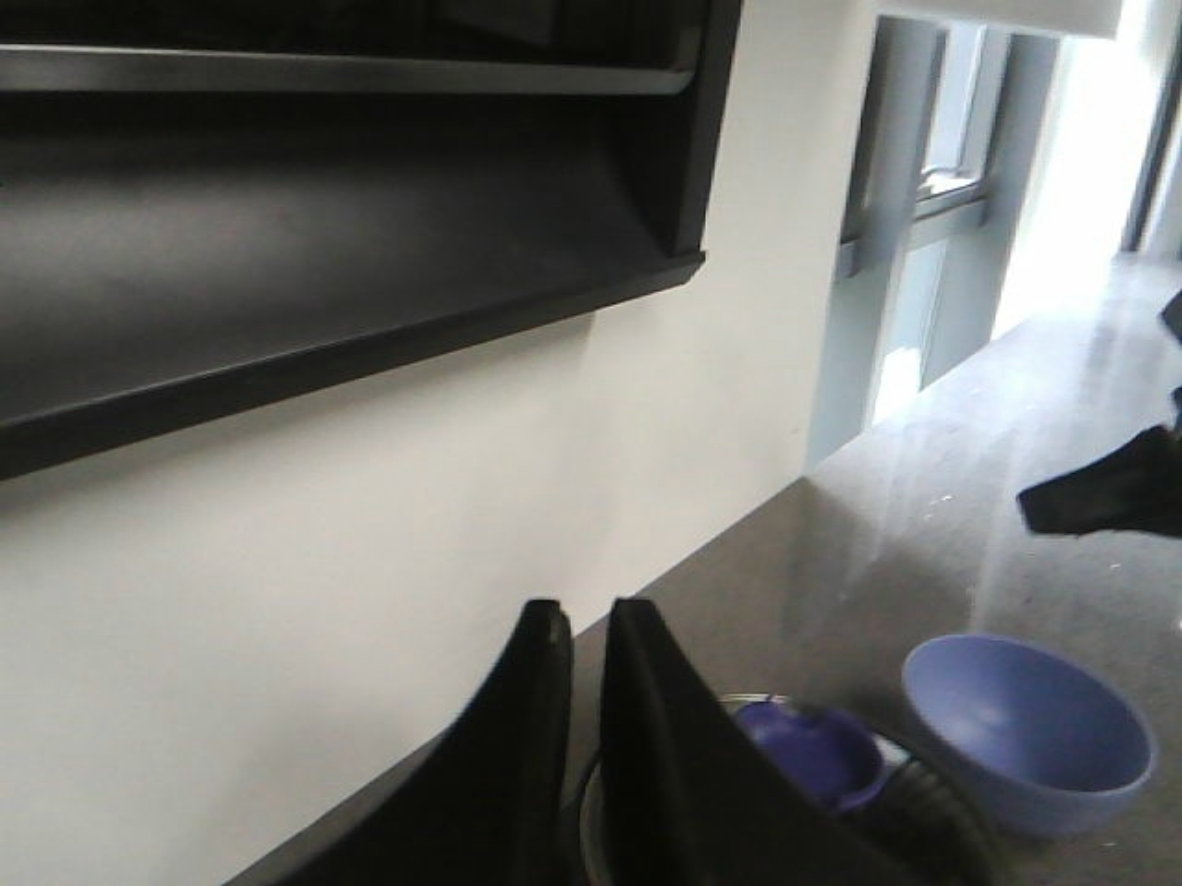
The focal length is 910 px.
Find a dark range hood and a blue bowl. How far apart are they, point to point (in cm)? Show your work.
Dark range hood: at (268, 202), depth ≈ 35.7 cm
Blue bowl: at (1044, 742), depth ≈ 63.0 cm
Difference in the image plane ≈ 53.5 cm
Depth difference = 63.0 - 35.7 = 27.3 cm
Distance = √(difference in the image plane² + depth difference²) = √(53.5² + 27.3²) = 60.1 cm
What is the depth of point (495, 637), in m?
0.634
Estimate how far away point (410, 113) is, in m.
0.416
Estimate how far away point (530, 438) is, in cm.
59.9
